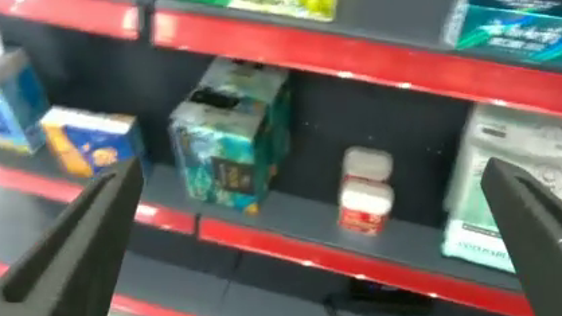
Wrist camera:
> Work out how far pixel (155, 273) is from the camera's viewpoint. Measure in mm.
Looks like 1029 millimeters.
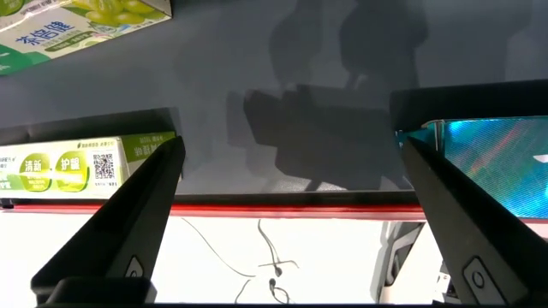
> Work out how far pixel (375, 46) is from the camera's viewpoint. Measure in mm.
Looks like 149 millimeters.
